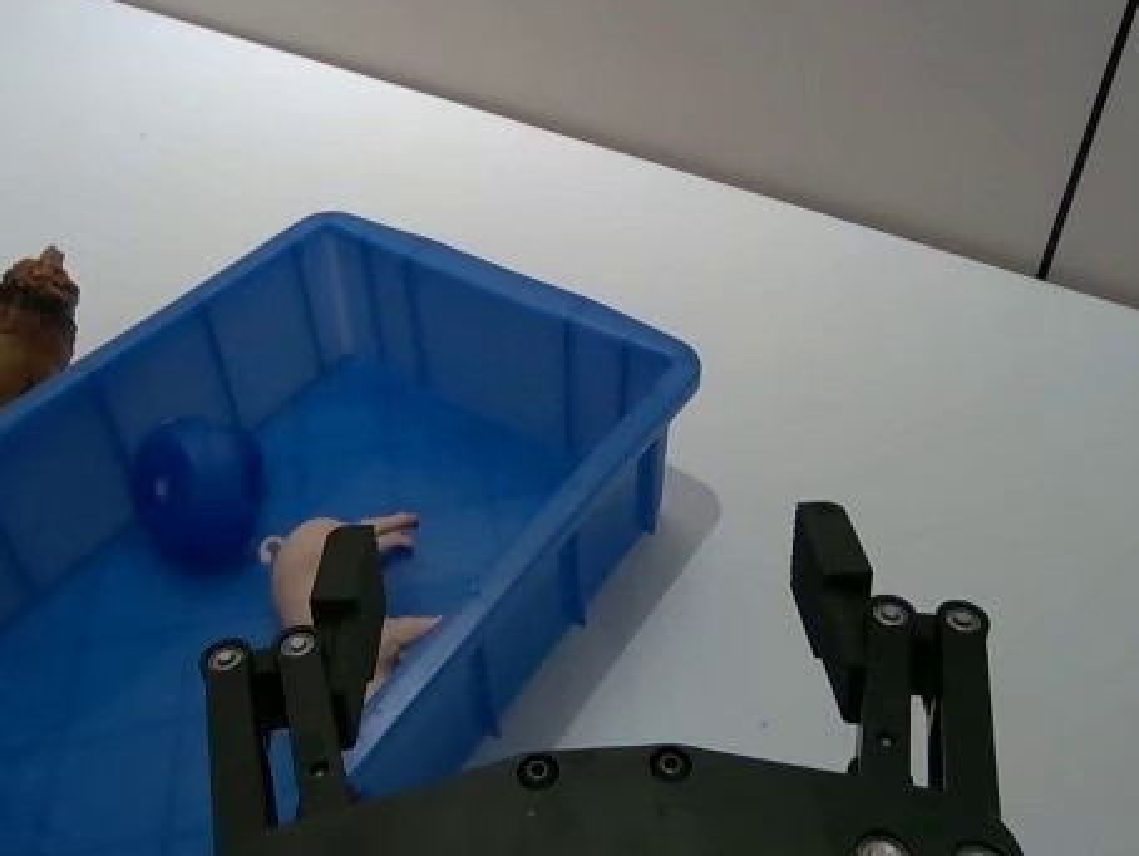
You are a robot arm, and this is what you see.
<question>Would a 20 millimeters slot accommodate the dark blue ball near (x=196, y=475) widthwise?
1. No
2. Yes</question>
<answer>1. No</answer>
